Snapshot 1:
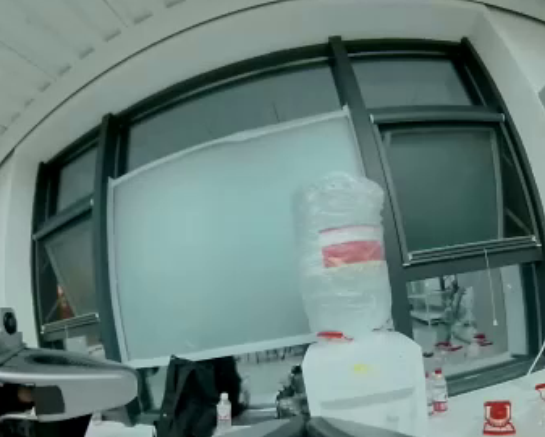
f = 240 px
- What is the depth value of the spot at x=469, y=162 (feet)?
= 4.2
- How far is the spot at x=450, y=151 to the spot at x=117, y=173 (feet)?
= 7.5
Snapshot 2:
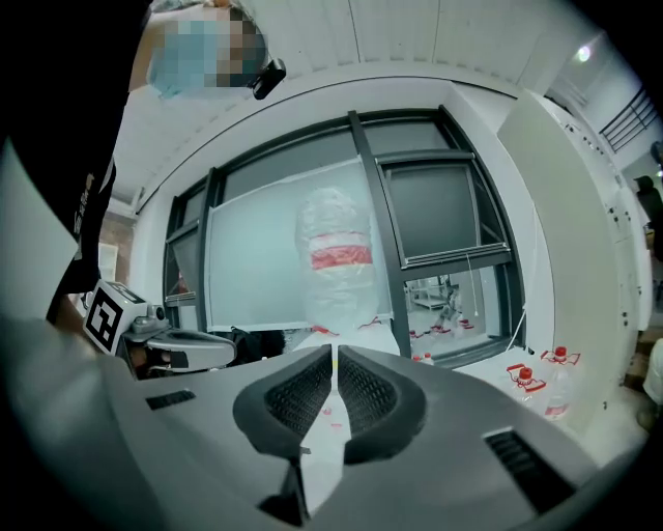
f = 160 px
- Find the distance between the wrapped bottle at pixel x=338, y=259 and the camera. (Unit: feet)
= 1.4
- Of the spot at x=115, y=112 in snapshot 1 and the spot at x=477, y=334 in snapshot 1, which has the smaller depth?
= spot at x=477, y=334 in snapshot 1
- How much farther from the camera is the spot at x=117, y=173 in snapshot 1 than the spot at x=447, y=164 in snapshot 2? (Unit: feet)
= 2.6
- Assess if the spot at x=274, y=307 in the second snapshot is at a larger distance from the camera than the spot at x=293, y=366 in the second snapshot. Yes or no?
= Yes
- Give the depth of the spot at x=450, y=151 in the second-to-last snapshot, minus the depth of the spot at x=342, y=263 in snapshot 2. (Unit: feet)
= 2.9
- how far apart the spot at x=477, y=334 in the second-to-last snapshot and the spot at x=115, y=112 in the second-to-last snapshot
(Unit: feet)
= 10.1
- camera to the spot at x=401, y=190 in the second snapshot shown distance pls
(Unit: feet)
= 3.7
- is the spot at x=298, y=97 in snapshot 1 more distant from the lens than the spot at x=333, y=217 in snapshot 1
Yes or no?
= Yes
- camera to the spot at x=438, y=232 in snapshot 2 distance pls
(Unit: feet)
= 3.4
